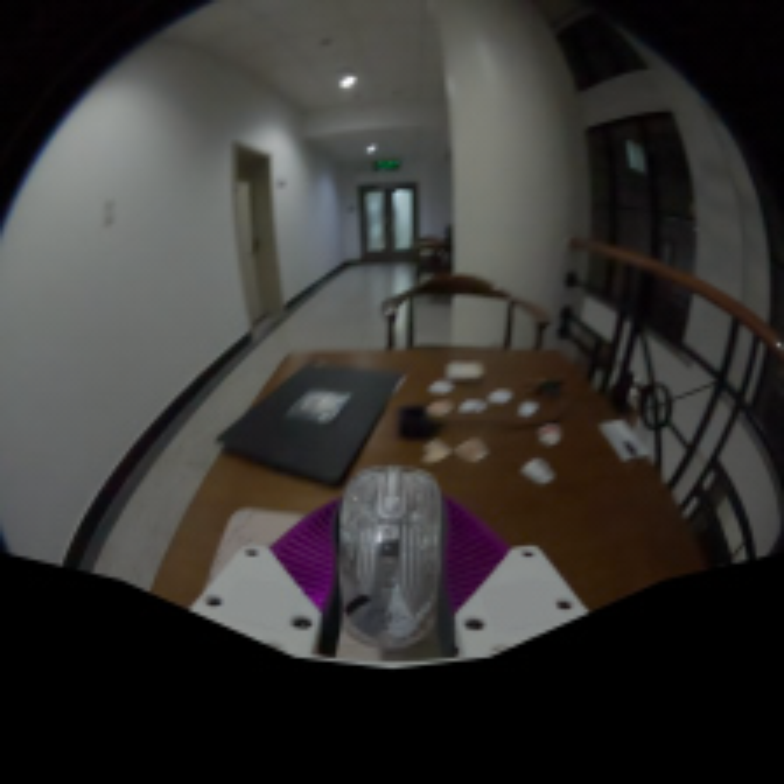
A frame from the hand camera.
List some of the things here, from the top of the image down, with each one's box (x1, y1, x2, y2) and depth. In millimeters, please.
wooden chair: [416, 238, 452, 284], 4289 mm
wooden chair: [382, 276, 550, 350], 1344 mm
black laptop: [217, 364, 402, 486], 474 mm
white paper piece: [486, 388, 514, 406], 547 mm
white paper piece: [598, 420, 651, 462], 423 mm
white paper piece: [522, 458, 553, 483], 384 mm

